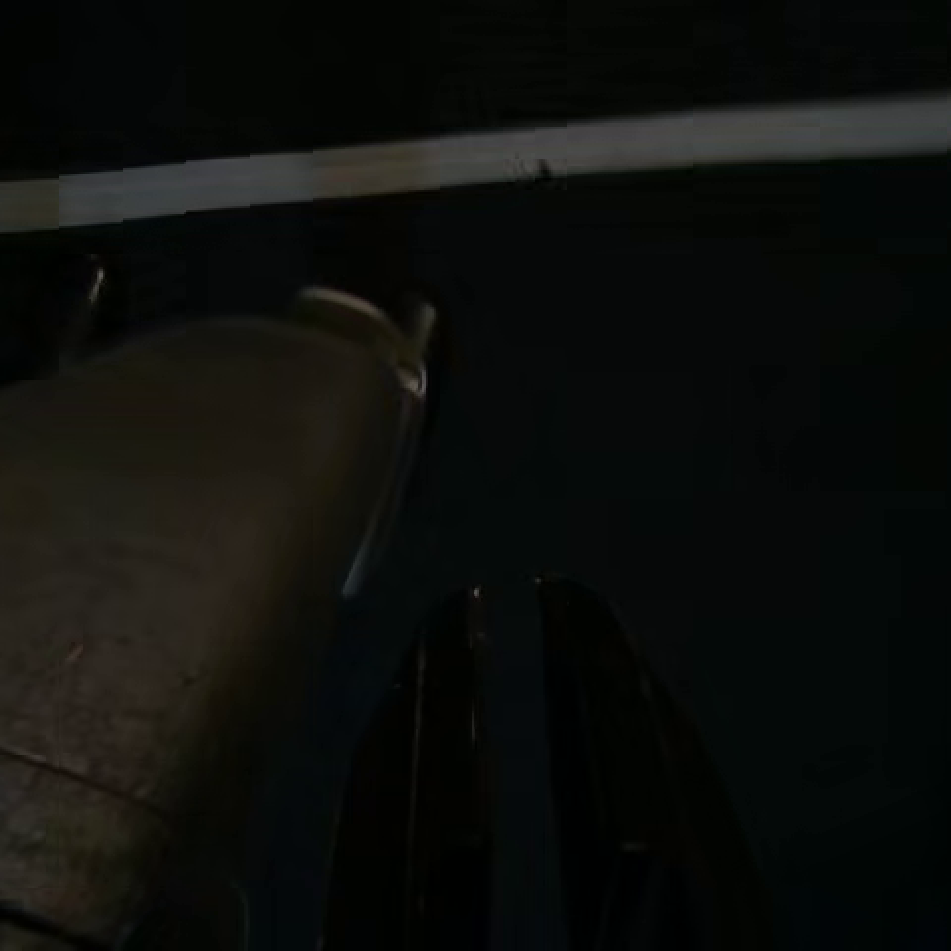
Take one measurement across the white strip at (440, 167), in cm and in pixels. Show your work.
Real size ~ 3.3 cm
Endpoints: (438, 137), (442, 186)
Apparent size = sqrt((442 - 438)**2 + (186 - 137)**2) = 49 px
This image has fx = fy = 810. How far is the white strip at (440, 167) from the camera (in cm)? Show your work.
Distance = focal length * real size / apparent size = 810 * 3.3 / 49 = 54.6 cm
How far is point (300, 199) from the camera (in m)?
0.56
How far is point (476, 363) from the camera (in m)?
0.59
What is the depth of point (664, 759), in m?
0.07
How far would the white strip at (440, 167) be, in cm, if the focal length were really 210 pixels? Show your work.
Distance = focal length * real size / apparent size = 210 * 3.3 / 49 = 14.1 cm
